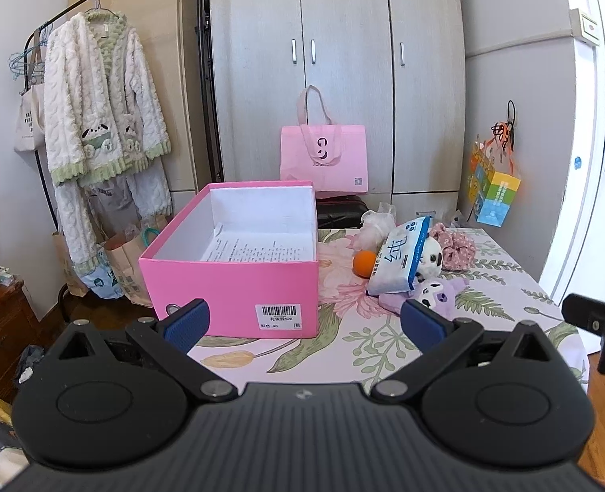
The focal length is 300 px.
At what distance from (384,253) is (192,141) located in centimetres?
110.7

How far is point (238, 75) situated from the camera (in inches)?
39.09

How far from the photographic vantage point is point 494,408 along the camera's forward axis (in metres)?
0.048

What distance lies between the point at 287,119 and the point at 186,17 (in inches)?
28.23

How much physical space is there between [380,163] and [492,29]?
2.531 feet

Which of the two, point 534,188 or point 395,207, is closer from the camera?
point 534,188

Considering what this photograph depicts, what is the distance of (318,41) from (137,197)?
1.012 meters

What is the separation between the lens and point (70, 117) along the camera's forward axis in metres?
0.650

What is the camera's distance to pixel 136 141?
3.250 feet

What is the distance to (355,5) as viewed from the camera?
86.6 cm

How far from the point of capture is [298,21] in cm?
89.9

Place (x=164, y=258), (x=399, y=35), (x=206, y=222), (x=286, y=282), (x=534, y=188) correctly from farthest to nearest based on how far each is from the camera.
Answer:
(x=399, y=35)
(x=534, y=188)
(x=206, y=222)
(x=164, y=258)
(x=286, y=282)

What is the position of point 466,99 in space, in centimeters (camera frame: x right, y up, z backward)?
(74.8, 65.2, -108.7)

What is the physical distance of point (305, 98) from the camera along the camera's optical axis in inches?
41.36

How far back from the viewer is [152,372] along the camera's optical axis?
63 millimetres

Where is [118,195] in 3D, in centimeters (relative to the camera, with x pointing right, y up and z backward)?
(-90.5, 23.7, -125.9)

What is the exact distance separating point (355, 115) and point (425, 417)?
3.895 feet

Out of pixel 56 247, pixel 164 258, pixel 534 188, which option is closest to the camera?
pixel 164 258

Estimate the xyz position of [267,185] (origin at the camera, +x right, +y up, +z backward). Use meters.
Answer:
(-0.066, 0.114, -0.553)

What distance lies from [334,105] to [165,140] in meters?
0.696

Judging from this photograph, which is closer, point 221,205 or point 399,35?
point 221,205

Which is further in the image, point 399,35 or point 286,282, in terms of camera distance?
point 399,35

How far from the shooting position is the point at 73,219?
0.794 meters
